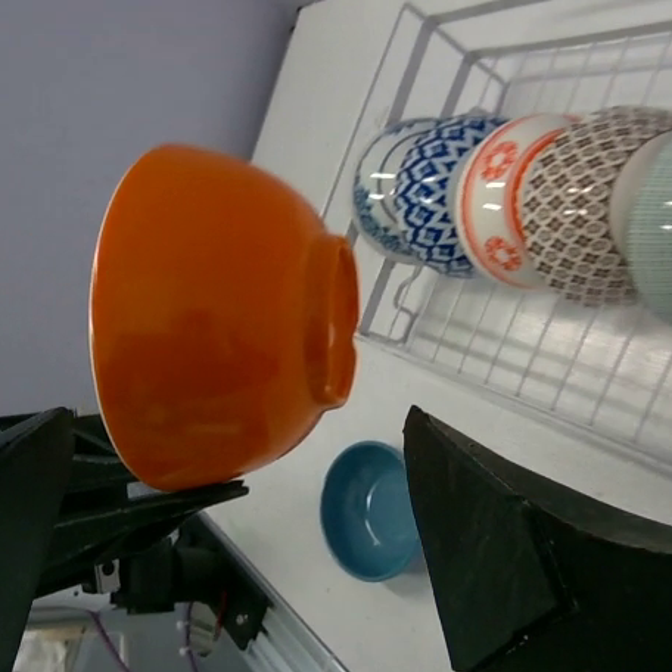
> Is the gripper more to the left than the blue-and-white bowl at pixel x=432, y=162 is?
Yes.
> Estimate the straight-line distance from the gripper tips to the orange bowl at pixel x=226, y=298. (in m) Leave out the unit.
0.033
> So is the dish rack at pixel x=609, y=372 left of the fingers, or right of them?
right
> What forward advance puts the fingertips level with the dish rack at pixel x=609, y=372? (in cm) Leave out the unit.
16.6
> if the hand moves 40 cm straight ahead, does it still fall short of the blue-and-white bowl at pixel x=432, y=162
No.
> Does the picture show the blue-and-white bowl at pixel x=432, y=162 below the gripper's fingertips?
No.
